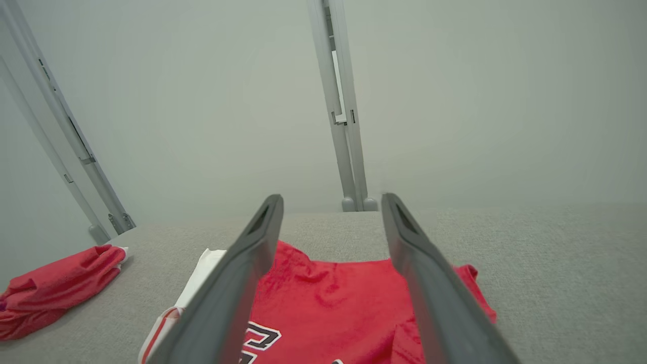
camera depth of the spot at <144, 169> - 36.8 in
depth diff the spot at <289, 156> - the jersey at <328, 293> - 19.4 in
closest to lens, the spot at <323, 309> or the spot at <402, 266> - The spot at <402, 266>
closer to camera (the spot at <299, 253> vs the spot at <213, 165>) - The spot at <299, 253>
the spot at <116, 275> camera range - 15.5 in
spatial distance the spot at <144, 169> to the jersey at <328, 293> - 38.3 in
